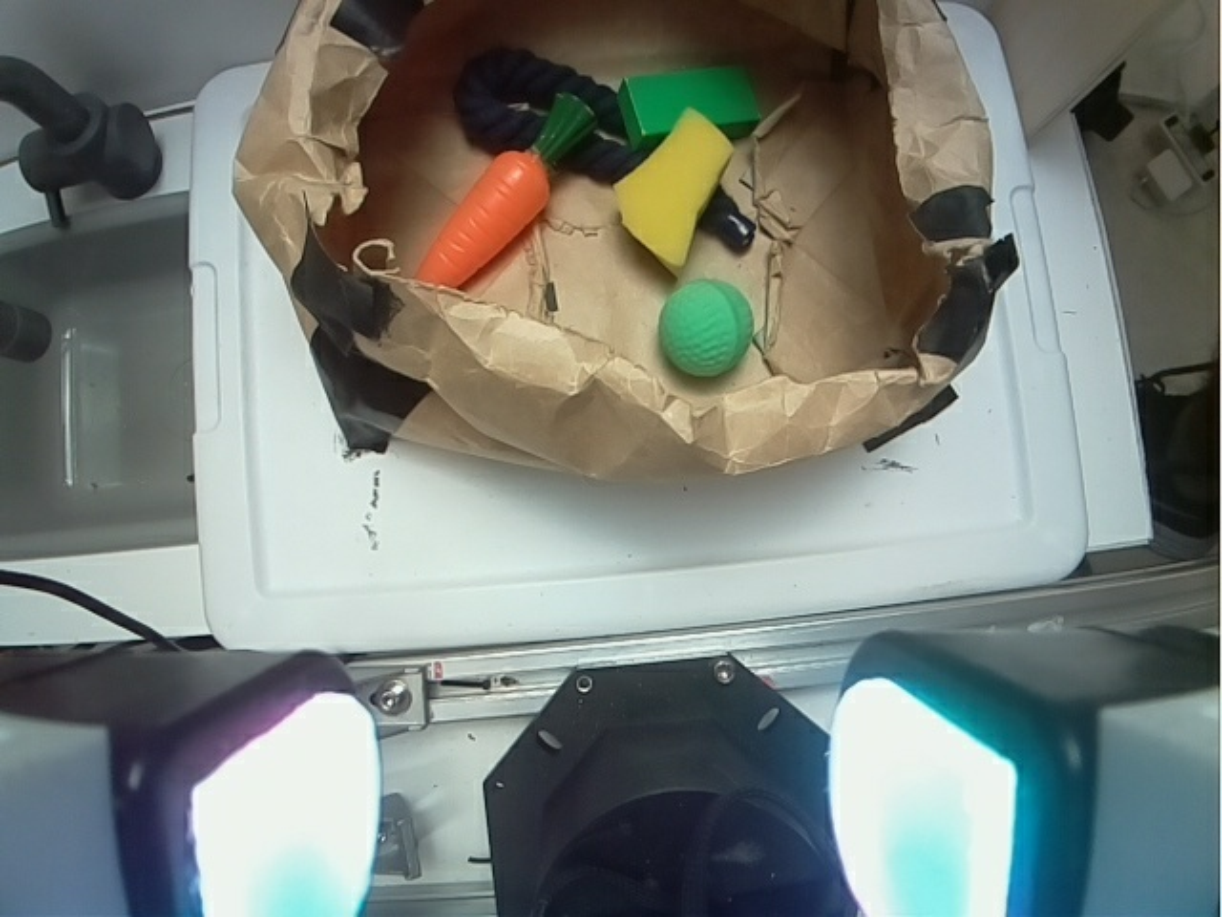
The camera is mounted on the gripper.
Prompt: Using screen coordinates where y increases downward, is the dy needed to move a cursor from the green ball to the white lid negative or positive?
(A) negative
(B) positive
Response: (B) positive

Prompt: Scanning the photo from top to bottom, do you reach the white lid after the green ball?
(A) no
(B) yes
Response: (B) yes

